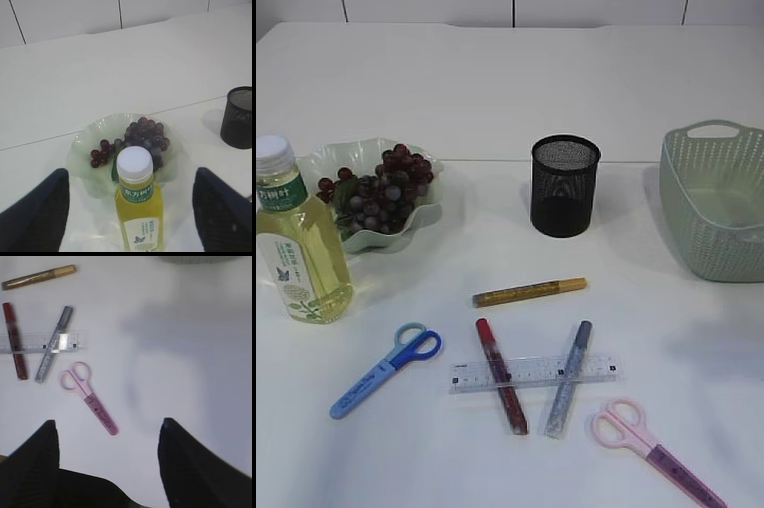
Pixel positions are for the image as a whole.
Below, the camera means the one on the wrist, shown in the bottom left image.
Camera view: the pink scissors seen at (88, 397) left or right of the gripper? To reach the pink scissors seen at (88, 397), the hand has to go left.
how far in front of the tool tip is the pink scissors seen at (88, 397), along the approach The along-axis distance from the fingertips to the pink scissors seen at (88, 397) works out to 23.8 centimeters.
